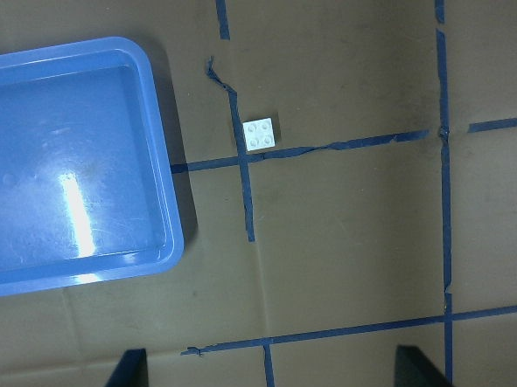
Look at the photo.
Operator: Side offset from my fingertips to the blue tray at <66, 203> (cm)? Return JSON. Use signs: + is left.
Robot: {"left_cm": 22}
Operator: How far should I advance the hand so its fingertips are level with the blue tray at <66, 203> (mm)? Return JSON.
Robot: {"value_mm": 334}
